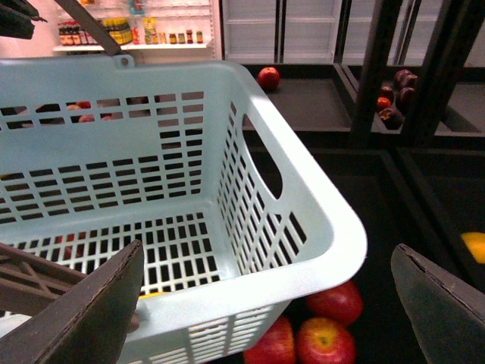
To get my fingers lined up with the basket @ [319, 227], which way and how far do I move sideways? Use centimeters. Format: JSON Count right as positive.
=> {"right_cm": 3.8}
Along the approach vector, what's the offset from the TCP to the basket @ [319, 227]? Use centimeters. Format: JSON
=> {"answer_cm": 7.0}
